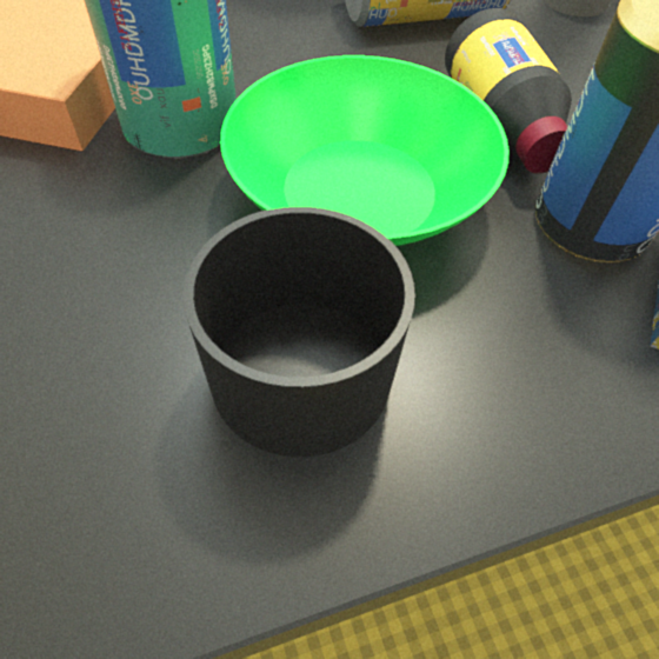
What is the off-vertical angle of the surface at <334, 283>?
about 2°
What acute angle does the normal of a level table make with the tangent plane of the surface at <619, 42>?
about 0°
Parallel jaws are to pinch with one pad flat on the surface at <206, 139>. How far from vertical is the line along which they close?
about 90°
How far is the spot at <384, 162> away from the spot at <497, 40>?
about 10cm
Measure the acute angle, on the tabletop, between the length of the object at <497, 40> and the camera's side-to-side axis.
about 78°
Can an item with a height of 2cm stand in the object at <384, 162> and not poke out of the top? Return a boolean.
true
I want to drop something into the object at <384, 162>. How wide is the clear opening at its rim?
about 15cm
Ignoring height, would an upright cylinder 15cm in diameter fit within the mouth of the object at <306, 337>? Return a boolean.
false
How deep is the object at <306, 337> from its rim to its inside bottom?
about 6cm
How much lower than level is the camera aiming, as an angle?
about 55°
